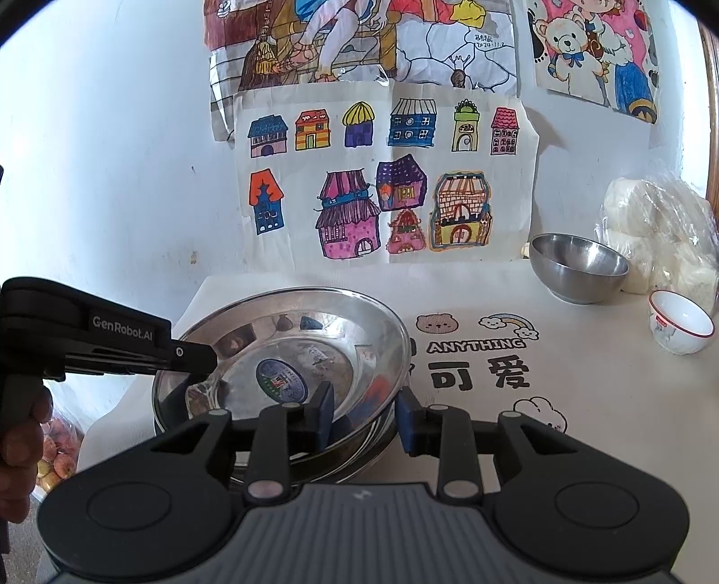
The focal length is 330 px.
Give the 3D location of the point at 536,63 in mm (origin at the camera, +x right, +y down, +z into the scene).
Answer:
(218, -313, 290)

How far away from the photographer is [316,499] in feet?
0.174

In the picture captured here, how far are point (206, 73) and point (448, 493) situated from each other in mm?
451

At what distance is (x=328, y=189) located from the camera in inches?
14.91

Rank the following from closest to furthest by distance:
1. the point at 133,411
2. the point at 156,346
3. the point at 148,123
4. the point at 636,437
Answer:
the point at 156,346, the point at 636,437, the point at 133,411, the point at 148,123

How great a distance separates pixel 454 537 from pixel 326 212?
38.8 cm

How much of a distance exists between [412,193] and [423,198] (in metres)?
0.016

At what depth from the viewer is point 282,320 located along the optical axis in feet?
0.712

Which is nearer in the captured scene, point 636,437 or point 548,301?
point 636,437

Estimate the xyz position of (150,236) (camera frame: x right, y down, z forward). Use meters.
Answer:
(-0.303, -0.106, 0.396)

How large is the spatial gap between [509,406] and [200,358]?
197mm

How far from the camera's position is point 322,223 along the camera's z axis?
15.72 inches

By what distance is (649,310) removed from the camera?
0.955 ft

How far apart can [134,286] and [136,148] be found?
21.4cm

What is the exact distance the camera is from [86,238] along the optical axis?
0.389 meters

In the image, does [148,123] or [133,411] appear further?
[148,123]

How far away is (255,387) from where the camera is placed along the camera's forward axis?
0.185 m

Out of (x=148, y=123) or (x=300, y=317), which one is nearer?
(x=300, y=317)

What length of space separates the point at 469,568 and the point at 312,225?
15.74 inches

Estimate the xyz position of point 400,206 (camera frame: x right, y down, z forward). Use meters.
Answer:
(0.045, -0.128, 0.389)

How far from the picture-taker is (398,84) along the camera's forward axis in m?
0.313

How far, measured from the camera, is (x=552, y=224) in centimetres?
40.2

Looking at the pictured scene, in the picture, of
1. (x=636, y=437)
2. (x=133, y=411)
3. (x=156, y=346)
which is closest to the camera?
(x=156, y=346)
